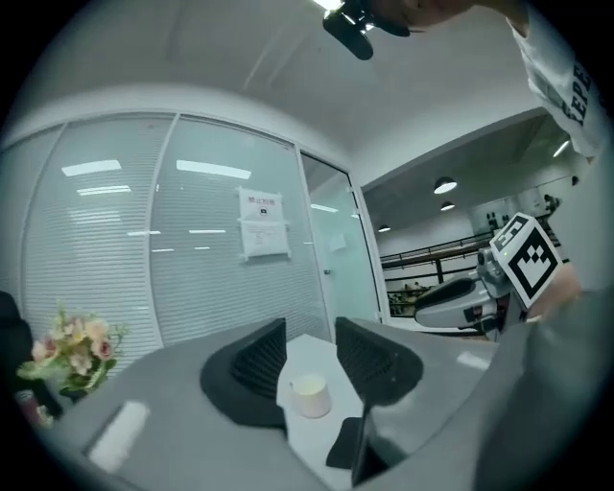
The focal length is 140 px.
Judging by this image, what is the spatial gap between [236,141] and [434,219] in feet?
16.485

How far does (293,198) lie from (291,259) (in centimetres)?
50.1

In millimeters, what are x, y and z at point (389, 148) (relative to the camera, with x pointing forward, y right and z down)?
(1568, 1061, -1335)

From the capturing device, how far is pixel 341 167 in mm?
1759

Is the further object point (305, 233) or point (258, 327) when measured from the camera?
point (305, 233)

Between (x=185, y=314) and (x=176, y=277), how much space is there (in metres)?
0.184

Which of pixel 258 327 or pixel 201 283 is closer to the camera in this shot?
pixel 258 327

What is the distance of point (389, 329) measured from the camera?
0.266 ft

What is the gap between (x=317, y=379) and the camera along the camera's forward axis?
14.70 inches

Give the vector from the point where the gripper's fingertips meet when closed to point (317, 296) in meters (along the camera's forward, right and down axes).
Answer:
(0.964, 0.048, 0.327)

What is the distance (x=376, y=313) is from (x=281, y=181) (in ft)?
6.181

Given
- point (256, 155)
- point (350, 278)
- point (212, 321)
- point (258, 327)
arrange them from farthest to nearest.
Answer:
point (350, 278) > point (256, 155) > point (212, 321) > point (258, 327)

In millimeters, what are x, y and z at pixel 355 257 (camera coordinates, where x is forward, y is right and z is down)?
(1914, 622, 138)

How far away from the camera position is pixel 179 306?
1.740 ft

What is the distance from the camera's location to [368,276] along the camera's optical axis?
1.780 meters

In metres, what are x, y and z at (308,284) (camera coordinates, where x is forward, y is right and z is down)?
(1.047, -0.010, 0.274)

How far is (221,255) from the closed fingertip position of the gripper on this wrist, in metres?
0.782

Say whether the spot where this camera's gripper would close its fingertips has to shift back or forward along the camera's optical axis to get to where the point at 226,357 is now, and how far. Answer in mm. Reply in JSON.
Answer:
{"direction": "back", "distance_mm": 56}

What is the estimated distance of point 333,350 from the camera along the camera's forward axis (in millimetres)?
535

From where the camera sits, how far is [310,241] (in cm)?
114.9

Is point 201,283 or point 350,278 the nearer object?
point 201,283

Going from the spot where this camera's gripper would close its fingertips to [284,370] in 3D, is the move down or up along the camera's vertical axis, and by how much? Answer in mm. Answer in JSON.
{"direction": "down", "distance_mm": 410}

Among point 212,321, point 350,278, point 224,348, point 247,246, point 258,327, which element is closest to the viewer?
point 224,348

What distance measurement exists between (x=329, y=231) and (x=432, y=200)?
3498 millimetres

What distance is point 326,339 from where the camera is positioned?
1033 millimetres

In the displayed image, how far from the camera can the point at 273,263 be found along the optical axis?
0.911 metres

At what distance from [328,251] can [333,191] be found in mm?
942
